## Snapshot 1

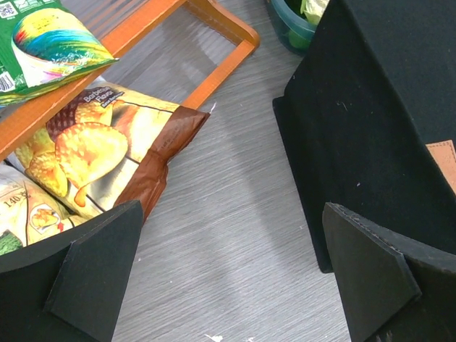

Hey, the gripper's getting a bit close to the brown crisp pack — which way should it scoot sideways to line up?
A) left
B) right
A
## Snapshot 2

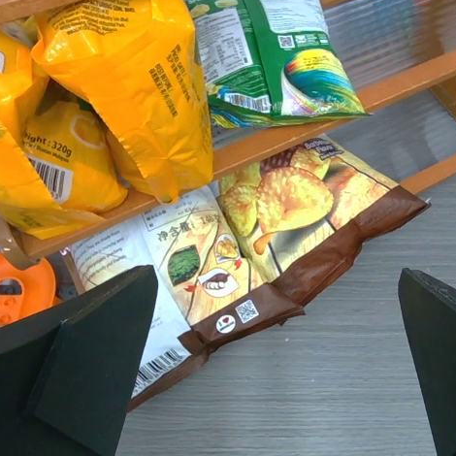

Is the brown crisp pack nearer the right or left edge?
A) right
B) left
A
